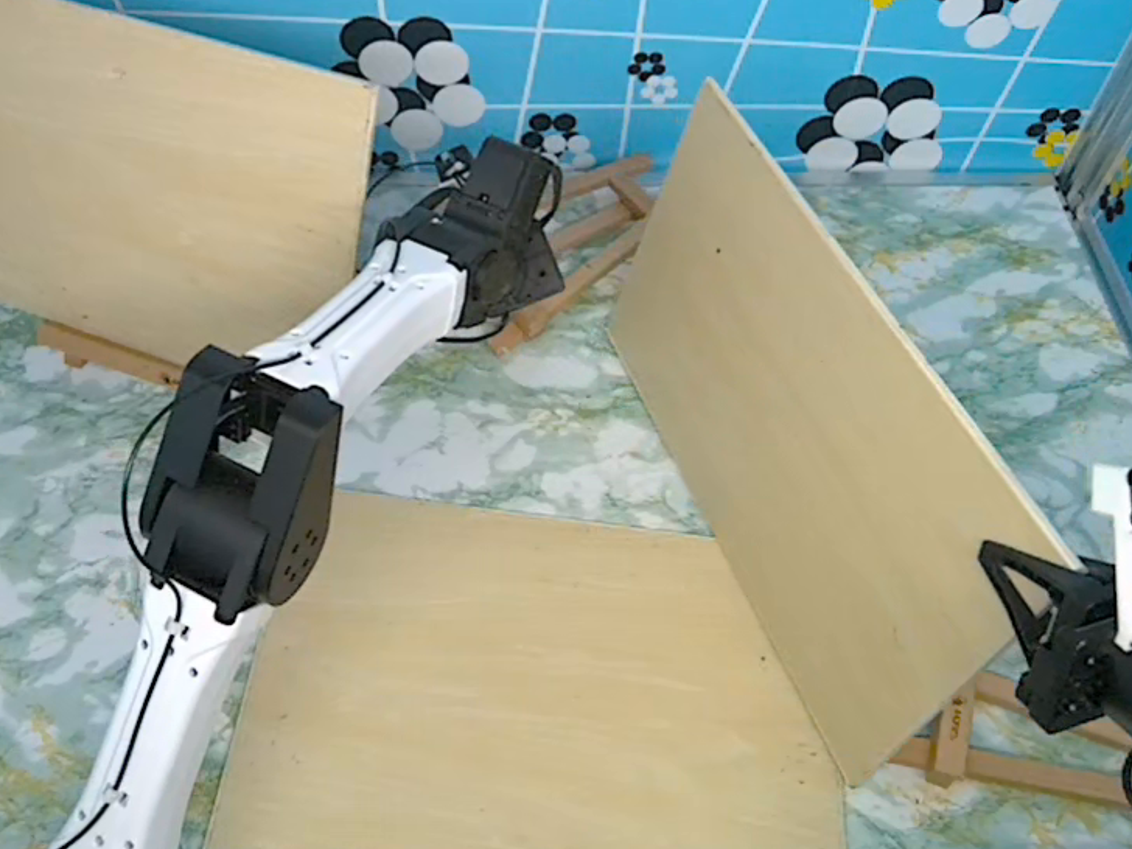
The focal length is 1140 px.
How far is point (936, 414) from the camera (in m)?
0.690
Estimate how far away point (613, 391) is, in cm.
106.2
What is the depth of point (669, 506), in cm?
98.9
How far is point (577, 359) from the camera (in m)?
1.085
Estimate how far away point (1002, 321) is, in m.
1.111
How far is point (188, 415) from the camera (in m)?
0.634
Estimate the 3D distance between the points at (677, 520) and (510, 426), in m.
0.169
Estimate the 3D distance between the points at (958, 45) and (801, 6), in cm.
16.6
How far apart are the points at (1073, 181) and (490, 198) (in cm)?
75.3
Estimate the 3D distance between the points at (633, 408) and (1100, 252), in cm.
57.5
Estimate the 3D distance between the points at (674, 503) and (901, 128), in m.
0.517
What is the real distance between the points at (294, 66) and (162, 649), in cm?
43.4
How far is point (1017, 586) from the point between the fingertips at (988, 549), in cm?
2.5
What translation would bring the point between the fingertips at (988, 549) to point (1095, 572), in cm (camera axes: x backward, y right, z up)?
6.1, 3.0, 0.2
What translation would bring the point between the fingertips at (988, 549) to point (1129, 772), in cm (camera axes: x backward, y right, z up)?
7.2, 4.1, -10.0
